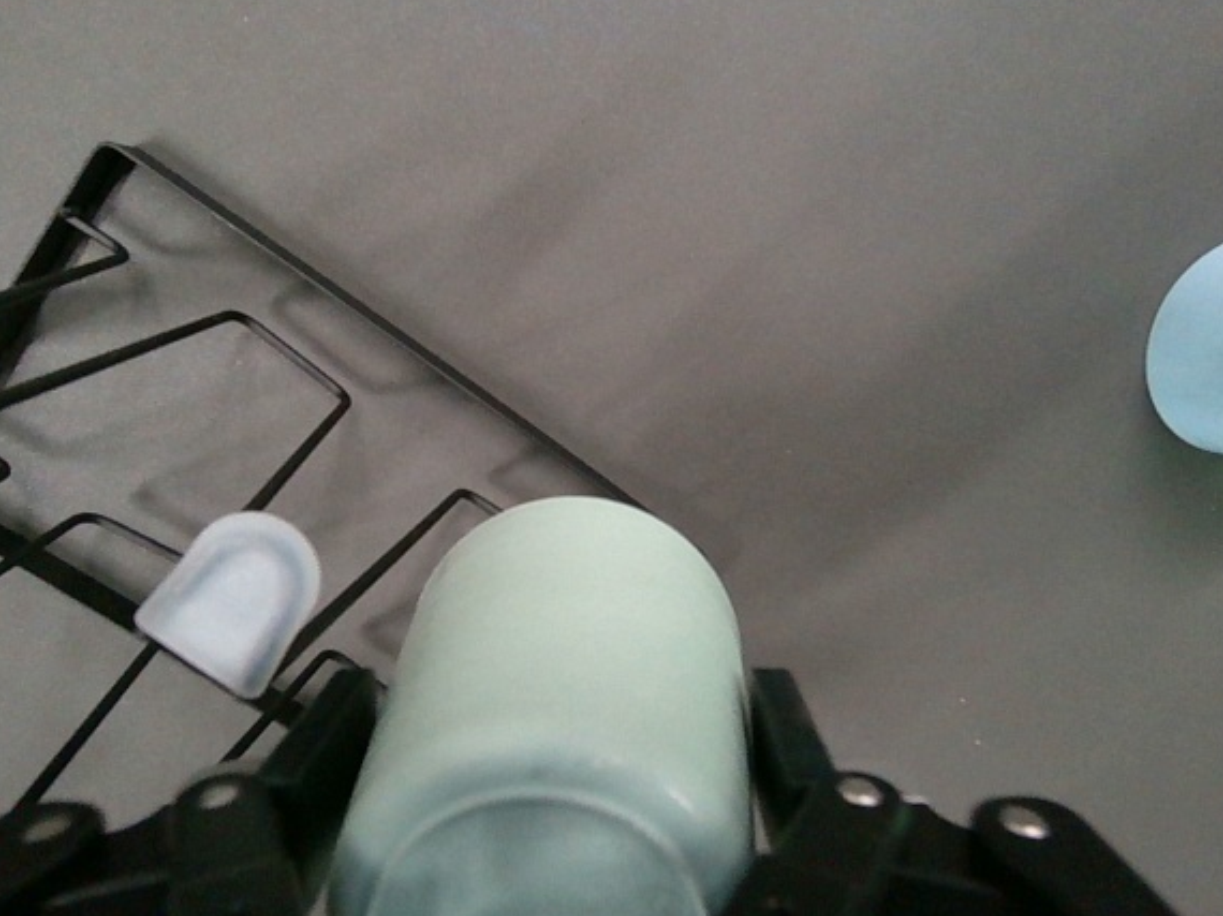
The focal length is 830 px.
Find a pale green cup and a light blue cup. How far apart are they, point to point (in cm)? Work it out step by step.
Pale green cup: at (550, 719), depth: about 11.1 cm
Light blue cup: at (1219, 344), depth: about 25.7 cm
Offset in the image plane: about 21.0 cm
Depth offset = 25.7 - 11.1 = 14.6 cm
Distance = sqrt(offset in the image plane^2 + depth offset^2) = sqrt(21.0^2 + 14.6^2) = 25.6 cm
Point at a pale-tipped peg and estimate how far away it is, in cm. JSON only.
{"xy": [230, 601], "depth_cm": 13.0}
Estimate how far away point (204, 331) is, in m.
0.261
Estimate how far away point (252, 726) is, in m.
0.290
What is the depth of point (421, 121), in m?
0.251
